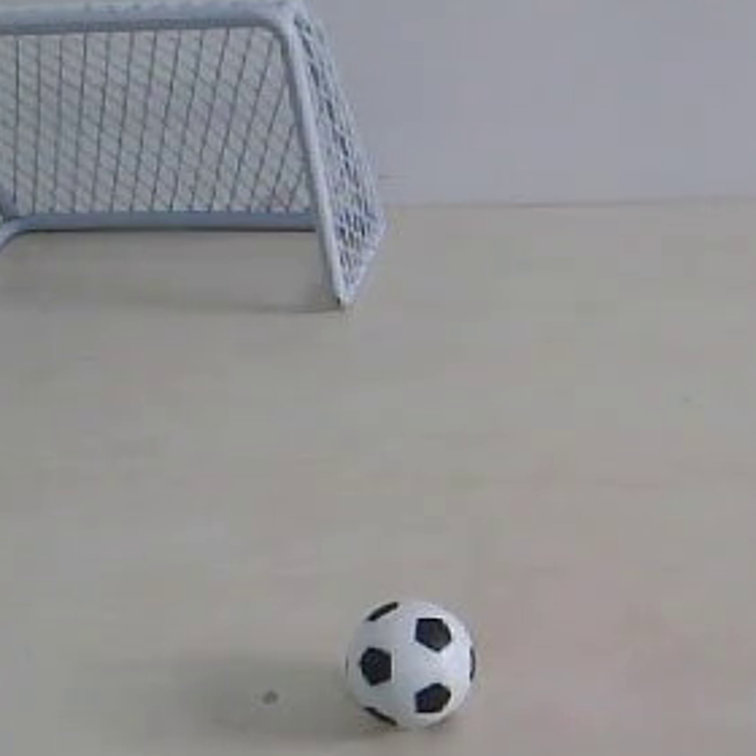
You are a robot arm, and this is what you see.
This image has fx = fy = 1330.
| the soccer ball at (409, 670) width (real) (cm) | 3 |
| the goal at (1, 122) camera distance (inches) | 25 |
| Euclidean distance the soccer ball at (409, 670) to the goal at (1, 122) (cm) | 44 |
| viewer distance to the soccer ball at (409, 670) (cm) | 35 |
